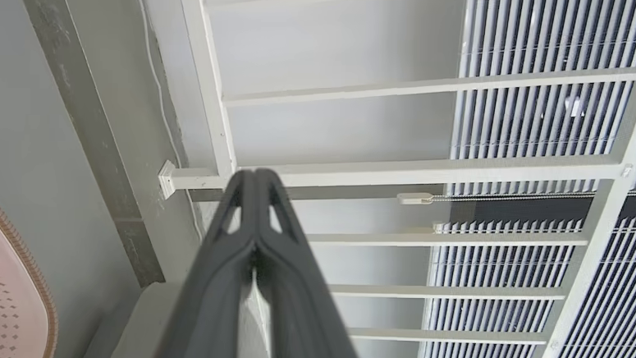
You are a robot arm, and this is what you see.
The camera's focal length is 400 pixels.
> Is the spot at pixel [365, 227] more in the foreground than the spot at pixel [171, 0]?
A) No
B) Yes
A) No
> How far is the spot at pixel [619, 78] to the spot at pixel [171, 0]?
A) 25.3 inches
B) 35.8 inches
B) 35.8 inches
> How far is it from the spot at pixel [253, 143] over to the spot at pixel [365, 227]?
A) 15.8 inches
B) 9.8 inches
A) 15.8 inches
